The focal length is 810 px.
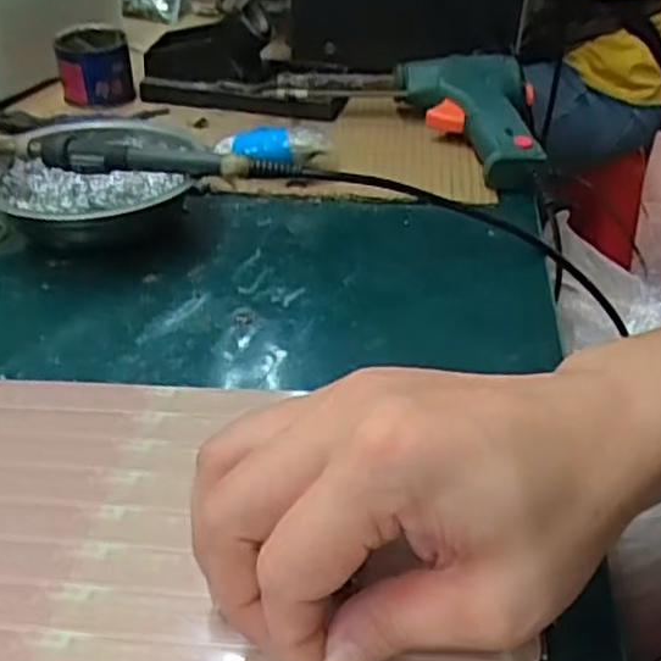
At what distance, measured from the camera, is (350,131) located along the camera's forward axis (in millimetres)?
598

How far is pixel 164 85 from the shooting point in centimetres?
60.5

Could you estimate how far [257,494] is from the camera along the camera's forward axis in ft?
0.707

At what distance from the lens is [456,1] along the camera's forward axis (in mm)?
763

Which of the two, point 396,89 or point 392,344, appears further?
point 396,89

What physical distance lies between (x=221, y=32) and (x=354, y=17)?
210 millimetres

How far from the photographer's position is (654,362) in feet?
0.817

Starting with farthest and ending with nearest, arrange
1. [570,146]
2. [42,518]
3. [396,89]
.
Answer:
[570,146]
[396,89]
[42,518]

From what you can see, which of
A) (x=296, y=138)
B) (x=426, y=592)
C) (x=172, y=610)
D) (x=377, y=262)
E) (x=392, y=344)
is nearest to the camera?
(x=426, y=592)

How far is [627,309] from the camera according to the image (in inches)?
27.51

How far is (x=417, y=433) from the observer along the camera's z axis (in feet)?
0.646

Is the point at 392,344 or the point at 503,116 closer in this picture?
the point at 392,344

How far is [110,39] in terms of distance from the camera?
23.62 inches

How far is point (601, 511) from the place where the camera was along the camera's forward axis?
0.206 m

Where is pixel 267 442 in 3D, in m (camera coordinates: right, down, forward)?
(-0.018, 0.031, 0.228)

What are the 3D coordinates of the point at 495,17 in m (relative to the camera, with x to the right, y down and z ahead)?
(0.169, -0.319, 0.838)

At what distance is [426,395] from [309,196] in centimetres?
31.9

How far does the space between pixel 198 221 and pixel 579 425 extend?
326 millimetres

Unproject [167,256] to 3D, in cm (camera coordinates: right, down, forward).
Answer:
(-9.0, -4.1, 45.6)

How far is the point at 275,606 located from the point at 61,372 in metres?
0.204

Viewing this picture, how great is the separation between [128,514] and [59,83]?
42.3 cm

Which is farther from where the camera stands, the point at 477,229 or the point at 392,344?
the point at 477,229

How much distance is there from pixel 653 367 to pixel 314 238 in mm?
262
